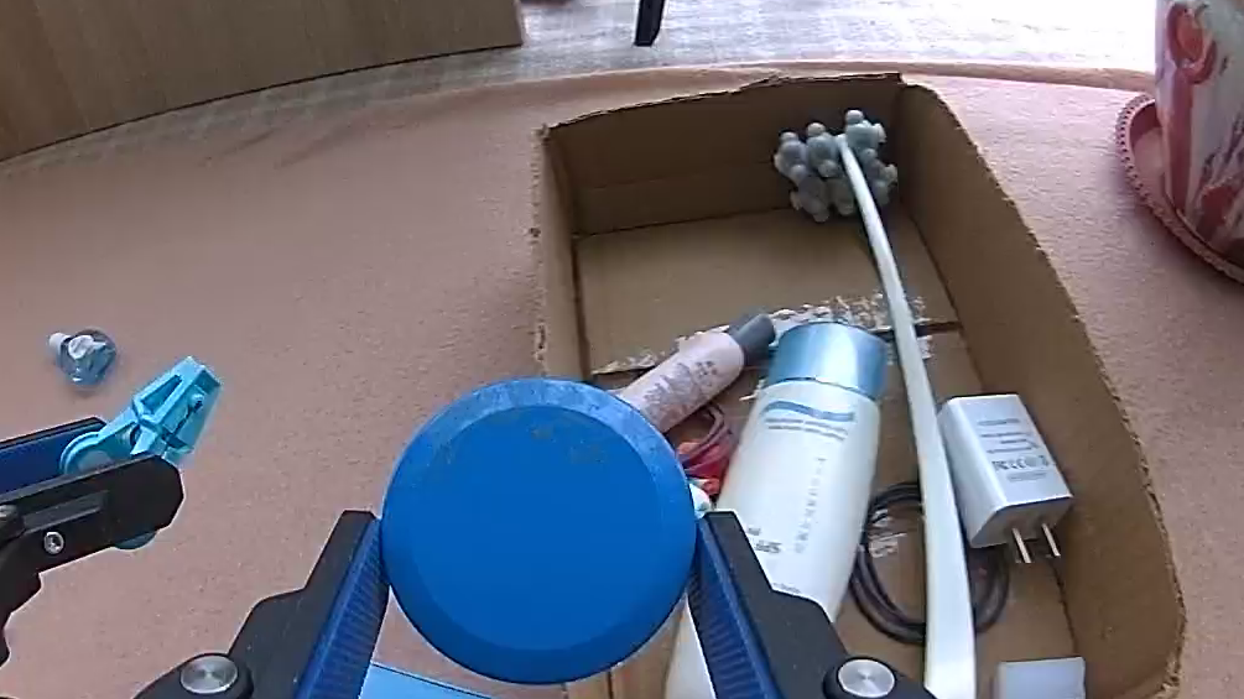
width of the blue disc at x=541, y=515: 5 cm
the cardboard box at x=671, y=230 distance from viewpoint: 33 cm
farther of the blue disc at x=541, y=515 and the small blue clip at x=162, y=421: the small blue clip
